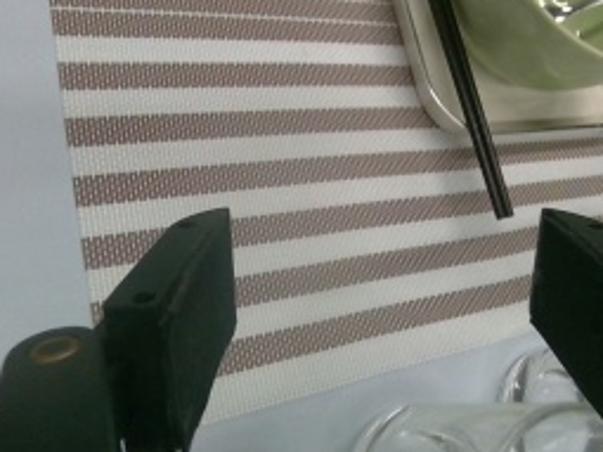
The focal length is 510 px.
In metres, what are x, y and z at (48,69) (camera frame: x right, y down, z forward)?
(-0.093, -0.058, 0.192)

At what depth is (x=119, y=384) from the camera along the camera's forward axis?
0.071 m

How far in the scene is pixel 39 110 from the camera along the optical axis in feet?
0.615

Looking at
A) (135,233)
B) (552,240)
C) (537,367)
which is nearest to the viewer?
(552,240)

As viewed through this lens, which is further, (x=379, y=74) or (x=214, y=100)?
(x=379, y=74)

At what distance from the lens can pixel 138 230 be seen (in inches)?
7.42

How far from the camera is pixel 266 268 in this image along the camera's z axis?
0.660 feet

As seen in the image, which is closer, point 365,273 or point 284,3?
point 365,273

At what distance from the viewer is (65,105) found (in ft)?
0.625

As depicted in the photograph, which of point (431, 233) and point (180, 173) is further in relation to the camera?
point (431, 233)

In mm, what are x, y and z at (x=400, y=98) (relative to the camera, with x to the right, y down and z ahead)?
(49, -62, 245)

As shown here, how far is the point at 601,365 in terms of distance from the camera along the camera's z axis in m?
0.079

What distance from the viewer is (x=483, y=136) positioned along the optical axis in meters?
0.226

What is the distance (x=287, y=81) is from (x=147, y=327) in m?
0.174

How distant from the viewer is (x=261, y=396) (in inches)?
7.44

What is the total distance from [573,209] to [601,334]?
8.44 inches

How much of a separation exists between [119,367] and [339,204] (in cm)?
15.6

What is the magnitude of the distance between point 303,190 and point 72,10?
114 mm

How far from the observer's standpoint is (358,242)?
21.8cm

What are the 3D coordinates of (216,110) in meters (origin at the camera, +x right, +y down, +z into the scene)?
(-0.034, -0.048, 0.211)

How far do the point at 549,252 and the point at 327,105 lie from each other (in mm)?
152

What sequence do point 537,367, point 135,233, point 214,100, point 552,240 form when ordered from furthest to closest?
point 537,367, point 214,100, point 135,233, point 552,240
